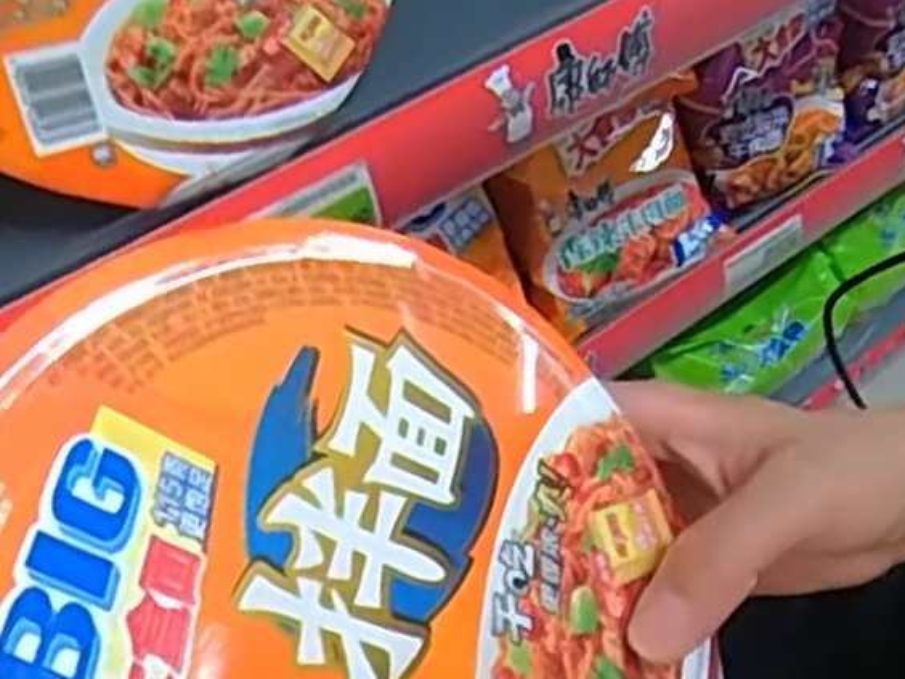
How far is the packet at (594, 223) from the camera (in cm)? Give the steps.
Edges: (488, 195), (694, 82)
Real span: about 15.3 cm
Span in the image = sqrt((694 - 488)^2 + (195 - 82)^2) = 235 px
Focal length: about 1100 px
Distance from the camera = focal length * real span / span in the image = 1100 * 15.3 / 235 = 71.6 cm
